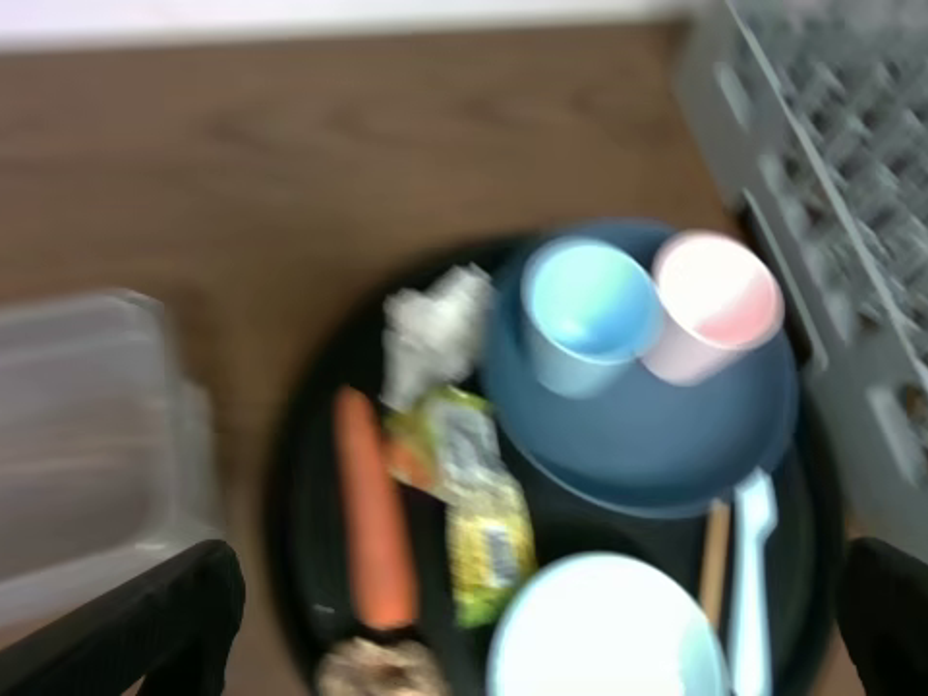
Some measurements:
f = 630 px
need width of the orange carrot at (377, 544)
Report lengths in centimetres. Approximately 3.3cm.
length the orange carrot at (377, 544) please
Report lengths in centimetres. Approximately 13.7cm.
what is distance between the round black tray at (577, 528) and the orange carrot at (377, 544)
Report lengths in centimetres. Approximately 12.1cm.
